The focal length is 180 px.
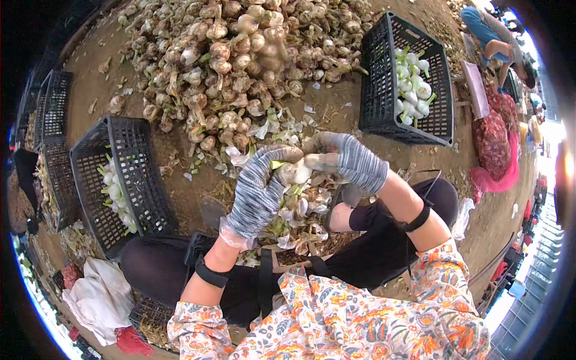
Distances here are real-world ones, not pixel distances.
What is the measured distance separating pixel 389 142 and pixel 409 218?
1.637ft

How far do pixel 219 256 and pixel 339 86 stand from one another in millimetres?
647

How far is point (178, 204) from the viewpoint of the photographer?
0.600 meters

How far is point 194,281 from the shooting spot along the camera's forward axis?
0.783 feet

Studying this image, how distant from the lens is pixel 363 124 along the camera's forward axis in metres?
0.608

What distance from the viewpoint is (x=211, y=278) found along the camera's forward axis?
237mm

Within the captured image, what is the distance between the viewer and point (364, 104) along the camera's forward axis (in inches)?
23.06

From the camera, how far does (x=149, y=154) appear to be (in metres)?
0.536

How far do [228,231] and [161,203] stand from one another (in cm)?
48.7

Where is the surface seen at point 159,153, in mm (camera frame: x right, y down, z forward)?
(-472, -107, 558)

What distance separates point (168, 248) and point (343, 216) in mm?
510

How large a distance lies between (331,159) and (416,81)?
606 mm

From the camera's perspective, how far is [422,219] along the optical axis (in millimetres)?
237

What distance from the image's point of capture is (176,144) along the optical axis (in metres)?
0.576

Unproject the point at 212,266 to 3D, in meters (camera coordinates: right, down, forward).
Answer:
(-0.111, 0.123, 0.238)

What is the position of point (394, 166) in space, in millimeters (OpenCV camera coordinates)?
(441, -67, 663)

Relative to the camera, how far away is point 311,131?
608 mm

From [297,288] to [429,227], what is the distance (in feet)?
0.821
